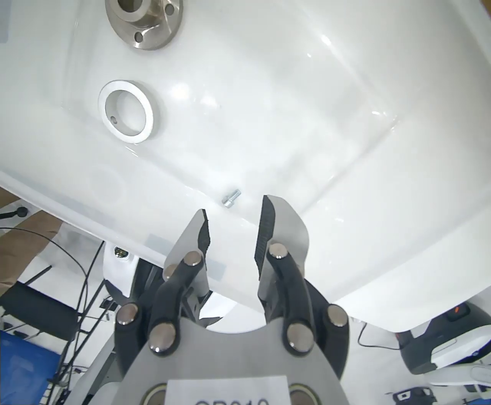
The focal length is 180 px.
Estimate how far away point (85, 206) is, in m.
0.23
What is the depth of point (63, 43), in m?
0.14
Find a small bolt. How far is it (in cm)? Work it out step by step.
Position in the image: (231, 199)
Opposite edges: (224, 205), (239, 190)
Size in the image = √((239 - 224)² + (205 - 190)²) = 21 px
Physical size ≈ 2.6 cm
Distance = focal length · physical size / size in the image = 180 · 2.6 / 21 = 22.3 cm
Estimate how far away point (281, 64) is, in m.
0.14
